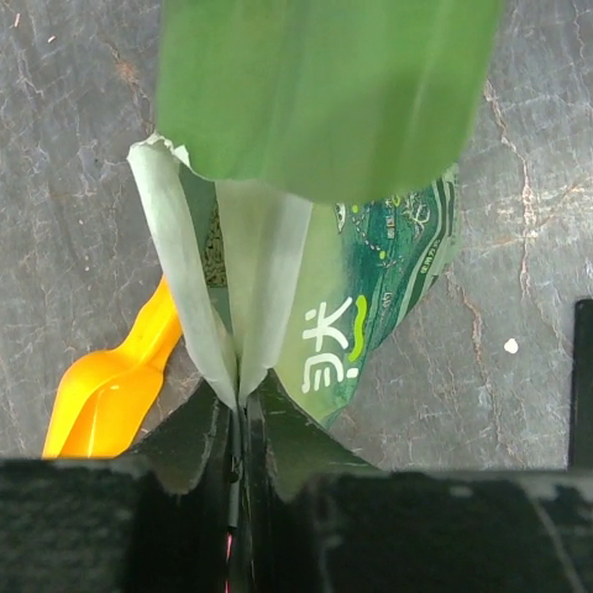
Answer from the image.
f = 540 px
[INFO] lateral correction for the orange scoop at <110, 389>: left
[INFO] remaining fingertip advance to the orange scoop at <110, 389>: 7cm
